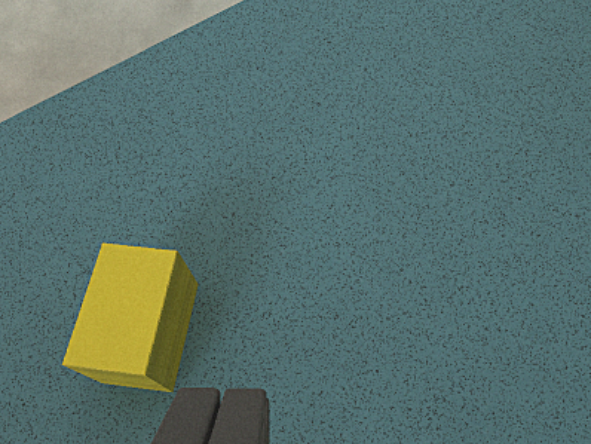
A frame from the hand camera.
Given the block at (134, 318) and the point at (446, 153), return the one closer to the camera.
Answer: block at (134, 318)
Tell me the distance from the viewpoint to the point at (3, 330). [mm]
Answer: 306
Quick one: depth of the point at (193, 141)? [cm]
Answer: 36.9
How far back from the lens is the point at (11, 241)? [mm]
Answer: 336
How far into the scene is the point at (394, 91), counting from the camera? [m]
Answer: 0.383
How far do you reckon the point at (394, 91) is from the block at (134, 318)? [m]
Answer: 0.253
